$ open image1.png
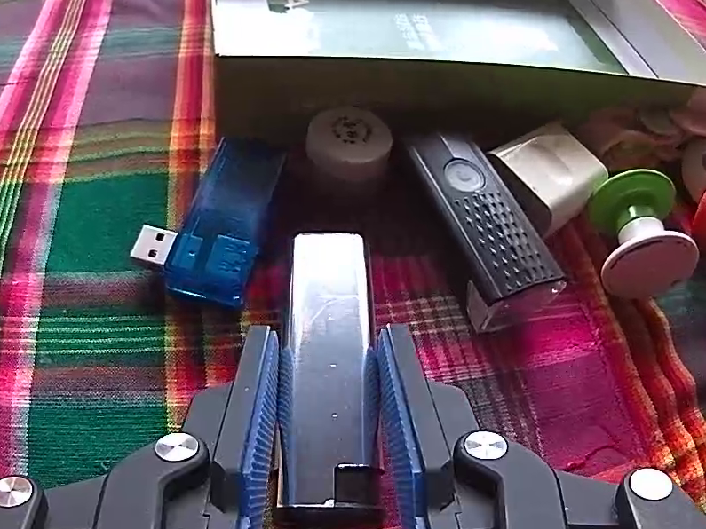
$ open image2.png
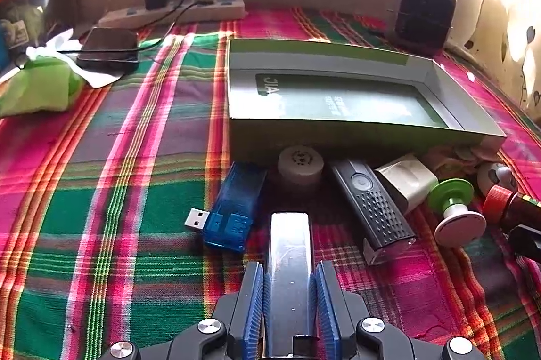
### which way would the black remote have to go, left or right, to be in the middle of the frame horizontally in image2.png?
left

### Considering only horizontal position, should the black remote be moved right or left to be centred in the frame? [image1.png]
left

